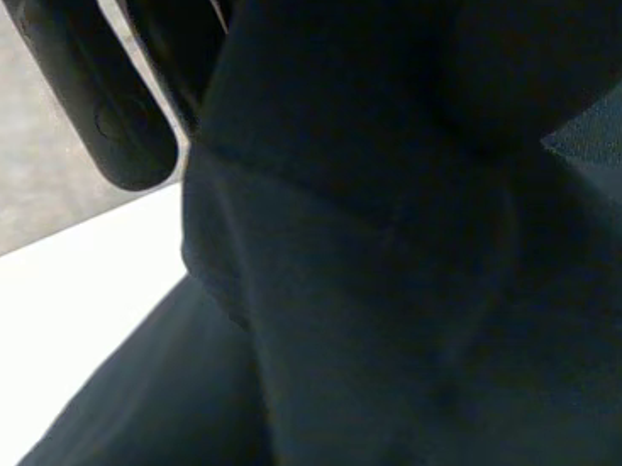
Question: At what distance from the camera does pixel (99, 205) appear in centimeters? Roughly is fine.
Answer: The depth is 65 cm.

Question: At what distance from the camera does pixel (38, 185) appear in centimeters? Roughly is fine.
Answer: The depth is 62 cm.

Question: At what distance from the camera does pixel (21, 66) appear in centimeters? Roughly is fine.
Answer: The depth is 59 cm.

